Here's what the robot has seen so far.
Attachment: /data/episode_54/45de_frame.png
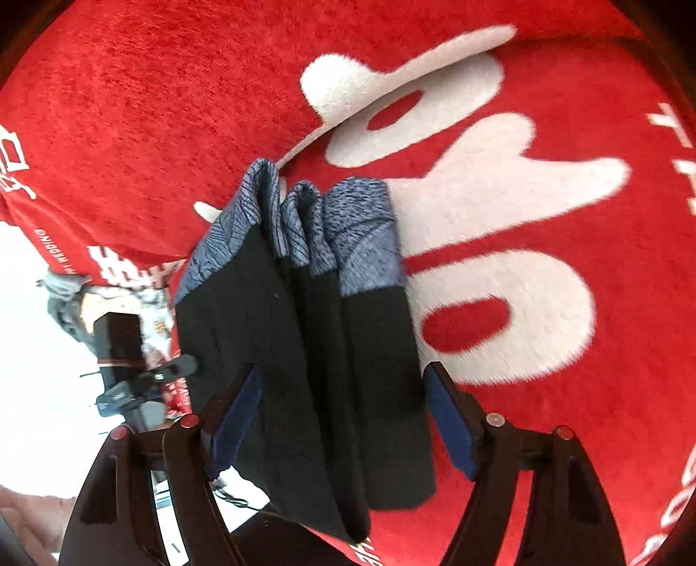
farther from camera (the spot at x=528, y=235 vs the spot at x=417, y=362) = the spot at x=417, y=362
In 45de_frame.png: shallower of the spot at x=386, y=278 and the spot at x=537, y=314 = the spot at x=537, y=314
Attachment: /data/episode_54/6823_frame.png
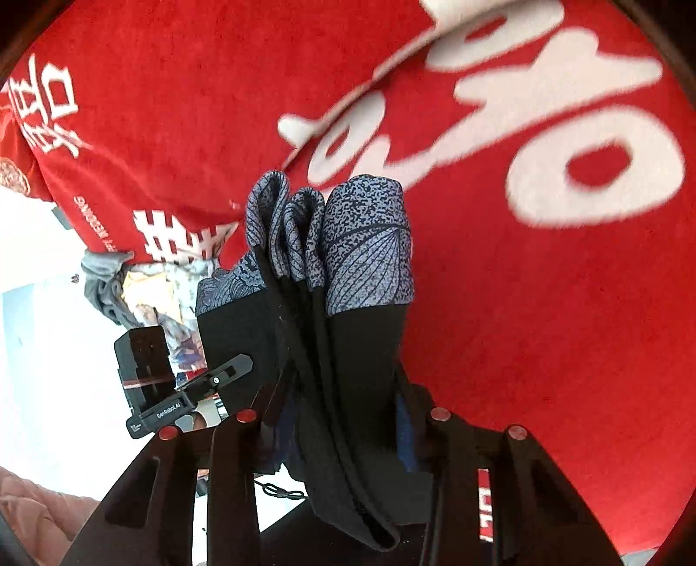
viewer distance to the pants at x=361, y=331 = 105mm
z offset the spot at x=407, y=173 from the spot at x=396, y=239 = 81mm
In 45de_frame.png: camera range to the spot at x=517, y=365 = 98mm
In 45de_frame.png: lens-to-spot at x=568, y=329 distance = 82mm
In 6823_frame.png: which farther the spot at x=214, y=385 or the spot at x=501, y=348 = the spot at x=214, y=385
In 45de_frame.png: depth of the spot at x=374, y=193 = 132mm
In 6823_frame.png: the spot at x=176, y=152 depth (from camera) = 270mm
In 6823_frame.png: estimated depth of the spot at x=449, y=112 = 148mm
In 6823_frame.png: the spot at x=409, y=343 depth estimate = 190mm
